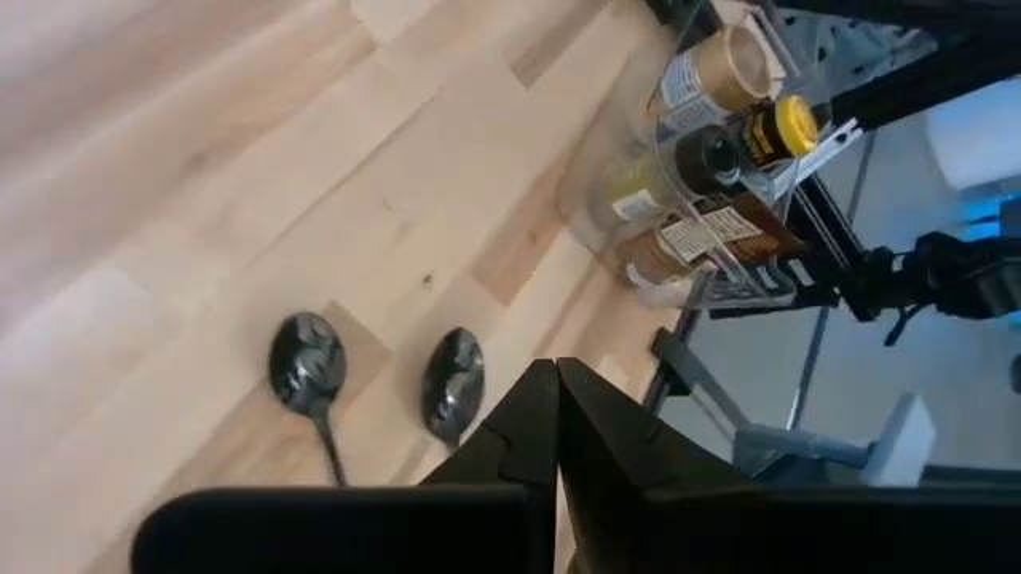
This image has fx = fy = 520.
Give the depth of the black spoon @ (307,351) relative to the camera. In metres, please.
Around 0.255 metres.
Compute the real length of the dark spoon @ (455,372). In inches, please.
I'd guess 2.8 inches.
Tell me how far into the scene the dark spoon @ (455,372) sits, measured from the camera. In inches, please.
Depth: 11.7 inches.
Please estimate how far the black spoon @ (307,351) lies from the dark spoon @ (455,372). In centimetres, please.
About 8.3 centimetres.
